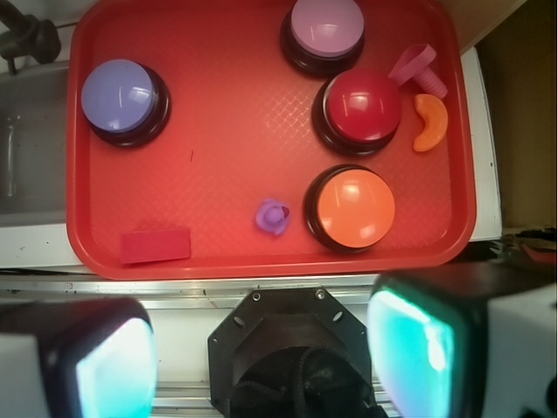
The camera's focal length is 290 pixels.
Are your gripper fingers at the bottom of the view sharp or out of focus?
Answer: Out of focus
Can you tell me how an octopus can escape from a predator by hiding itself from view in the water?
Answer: An octopus can squirt out a cloud of ink to hide itself while it swims away.
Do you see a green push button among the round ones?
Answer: No, there isn't one.
does the purple button near [123, 95] exceed 20 cm in distance from the camera
(yes/no)
Answer: yes
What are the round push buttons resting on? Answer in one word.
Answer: Tray
Need depth of the spot near [272, 217] from the camera. (in cm) Number only.
Answer: 28.0
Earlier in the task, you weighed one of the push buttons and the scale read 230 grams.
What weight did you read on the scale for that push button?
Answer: The scale read 230 grams.
